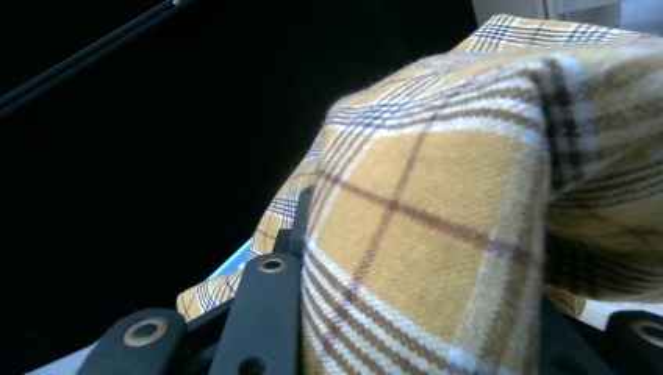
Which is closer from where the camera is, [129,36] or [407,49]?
[129,36]

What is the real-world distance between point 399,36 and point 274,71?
56.2 centimetres

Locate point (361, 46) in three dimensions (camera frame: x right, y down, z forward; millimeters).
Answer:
(124, -553, 1313)

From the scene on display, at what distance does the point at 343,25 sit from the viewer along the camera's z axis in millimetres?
1260

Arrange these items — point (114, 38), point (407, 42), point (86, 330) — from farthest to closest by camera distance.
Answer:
point (407, 42) → point (86, 330) → point (114, 38)

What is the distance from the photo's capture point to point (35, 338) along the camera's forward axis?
0.994 m

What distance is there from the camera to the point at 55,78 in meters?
0.887

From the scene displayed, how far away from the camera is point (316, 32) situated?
1.208 m

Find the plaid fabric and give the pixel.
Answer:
(437, 235)

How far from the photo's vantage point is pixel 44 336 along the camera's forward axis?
3.294 feet

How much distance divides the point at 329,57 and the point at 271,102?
287 millimetres

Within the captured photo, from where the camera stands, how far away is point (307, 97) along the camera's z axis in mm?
1237

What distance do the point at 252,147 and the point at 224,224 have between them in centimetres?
28.3

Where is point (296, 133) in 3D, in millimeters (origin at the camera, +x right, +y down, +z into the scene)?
(-123, -201, 1244)

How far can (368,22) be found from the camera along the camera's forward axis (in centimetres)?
130.4

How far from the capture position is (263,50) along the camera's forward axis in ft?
3.692

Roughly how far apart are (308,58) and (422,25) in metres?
0.553

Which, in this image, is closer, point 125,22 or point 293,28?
point 125,22
